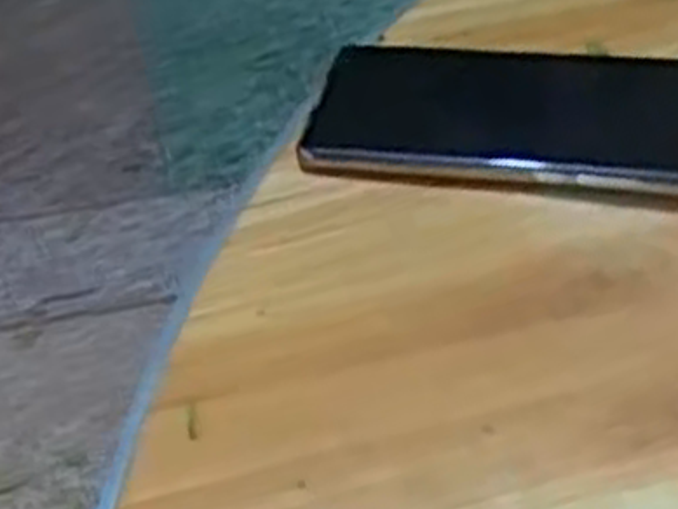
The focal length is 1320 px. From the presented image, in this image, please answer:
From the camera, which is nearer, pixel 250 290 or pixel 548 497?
pixel 548 497

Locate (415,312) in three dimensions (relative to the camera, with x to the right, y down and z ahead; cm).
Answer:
(2.5, 1.9, 43.3)

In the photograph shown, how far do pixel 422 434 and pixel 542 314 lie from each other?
62 mm

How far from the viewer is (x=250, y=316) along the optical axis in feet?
1.437

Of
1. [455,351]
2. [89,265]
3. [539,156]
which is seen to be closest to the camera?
[455,351]

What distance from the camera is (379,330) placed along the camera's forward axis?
429 mm

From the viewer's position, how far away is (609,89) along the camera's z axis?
0.485 metres

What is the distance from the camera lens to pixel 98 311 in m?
1.432

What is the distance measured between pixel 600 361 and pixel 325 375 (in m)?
0.086

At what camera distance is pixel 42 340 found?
1.407 meters

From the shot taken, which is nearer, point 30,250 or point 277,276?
point 277,276

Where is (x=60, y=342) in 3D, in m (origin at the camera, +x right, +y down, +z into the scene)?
(-0.300, 0.095, 1.406)

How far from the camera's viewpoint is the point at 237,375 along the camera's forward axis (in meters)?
0.418

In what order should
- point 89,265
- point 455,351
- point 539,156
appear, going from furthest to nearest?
point 89,265
point 539,156
point 455,351

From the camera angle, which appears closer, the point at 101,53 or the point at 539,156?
the point at 539,156

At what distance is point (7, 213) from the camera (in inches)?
59.55

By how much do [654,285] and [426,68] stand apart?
5.06 inches

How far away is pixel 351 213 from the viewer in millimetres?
473

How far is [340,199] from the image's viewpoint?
1.572 ft

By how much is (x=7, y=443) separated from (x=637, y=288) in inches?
38.82

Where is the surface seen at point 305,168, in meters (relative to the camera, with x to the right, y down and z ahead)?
(-0.012, -0.032, 0.485)

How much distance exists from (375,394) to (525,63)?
163 mm

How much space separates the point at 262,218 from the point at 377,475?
0.125m
